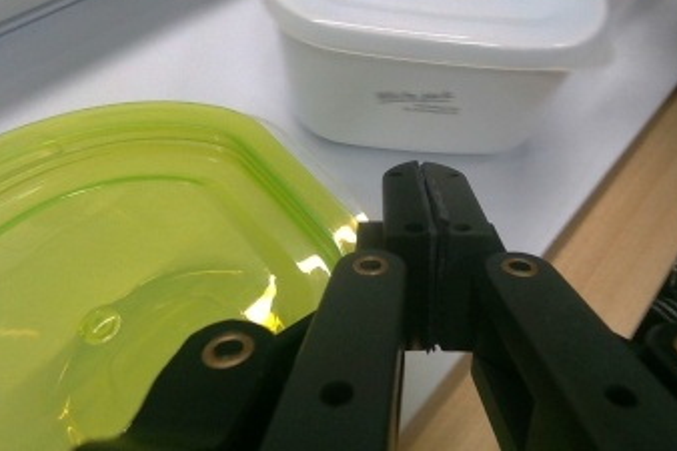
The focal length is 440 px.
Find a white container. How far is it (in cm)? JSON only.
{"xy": [429, 55], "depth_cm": 12.6}
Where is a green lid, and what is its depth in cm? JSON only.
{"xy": [155, 227], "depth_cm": 15.1}
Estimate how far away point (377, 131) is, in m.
0.166
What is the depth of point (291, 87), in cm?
16.1
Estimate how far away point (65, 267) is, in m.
0.135
